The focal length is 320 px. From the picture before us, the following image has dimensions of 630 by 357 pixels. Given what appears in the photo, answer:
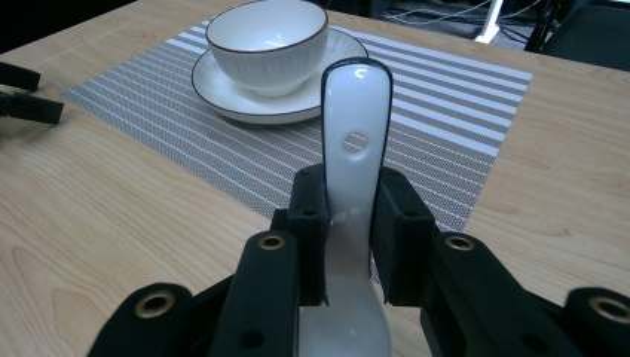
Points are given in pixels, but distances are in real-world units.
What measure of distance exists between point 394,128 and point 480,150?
76 mm

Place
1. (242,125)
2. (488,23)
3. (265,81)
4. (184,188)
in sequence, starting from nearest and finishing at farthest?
(184,188), (265,81), (242,125), (488,23)

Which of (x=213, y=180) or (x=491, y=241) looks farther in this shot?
(x=213, y=180)

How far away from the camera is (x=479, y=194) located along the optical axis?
244 millimetres

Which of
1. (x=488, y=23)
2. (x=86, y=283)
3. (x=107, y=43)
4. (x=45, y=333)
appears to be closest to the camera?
(x=45, y=333)

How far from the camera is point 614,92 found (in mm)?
317

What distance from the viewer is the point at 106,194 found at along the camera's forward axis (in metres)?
0.268

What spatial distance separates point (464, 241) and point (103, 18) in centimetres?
66.4

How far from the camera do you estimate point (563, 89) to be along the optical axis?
32.5cm

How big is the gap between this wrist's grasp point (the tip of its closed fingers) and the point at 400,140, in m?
0.194

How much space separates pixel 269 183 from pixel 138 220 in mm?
104

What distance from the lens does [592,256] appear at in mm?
206

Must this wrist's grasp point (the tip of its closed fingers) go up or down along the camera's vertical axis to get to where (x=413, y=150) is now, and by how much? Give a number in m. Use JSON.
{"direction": "up", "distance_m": 0.030}

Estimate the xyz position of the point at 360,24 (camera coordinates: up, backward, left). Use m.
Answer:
(0.218, -0.457, -0.065)

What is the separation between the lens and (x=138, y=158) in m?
0.295

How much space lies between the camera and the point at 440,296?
7.0cm

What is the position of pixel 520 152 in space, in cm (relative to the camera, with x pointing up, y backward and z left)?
(2.2, -27.1, -17.4)

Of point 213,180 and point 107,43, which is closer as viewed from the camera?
point 213,180

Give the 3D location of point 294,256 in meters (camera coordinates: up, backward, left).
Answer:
(-0.016, -0.066, 0.004)

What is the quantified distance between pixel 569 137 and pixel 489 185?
0.330 feet

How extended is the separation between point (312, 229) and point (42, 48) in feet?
1.954

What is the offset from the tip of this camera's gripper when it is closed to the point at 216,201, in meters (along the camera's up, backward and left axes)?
(-0.012, -0.143, 0.087)

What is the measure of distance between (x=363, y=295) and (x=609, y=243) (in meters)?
0.217

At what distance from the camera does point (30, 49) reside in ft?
1.541

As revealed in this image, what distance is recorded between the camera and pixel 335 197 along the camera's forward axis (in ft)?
0.304

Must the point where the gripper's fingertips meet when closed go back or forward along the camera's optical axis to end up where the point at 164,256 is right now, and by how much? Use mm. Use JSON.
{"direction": "forward", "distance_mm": 113}
